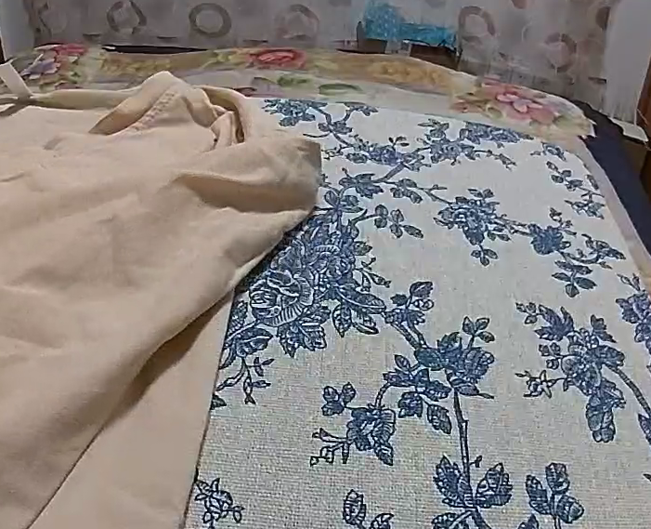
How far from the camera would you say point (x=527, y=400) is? About 0.142 meters
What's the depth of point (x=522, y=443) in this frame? About 0.132 meters
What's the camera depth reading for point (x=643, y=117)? About 1.803 meters
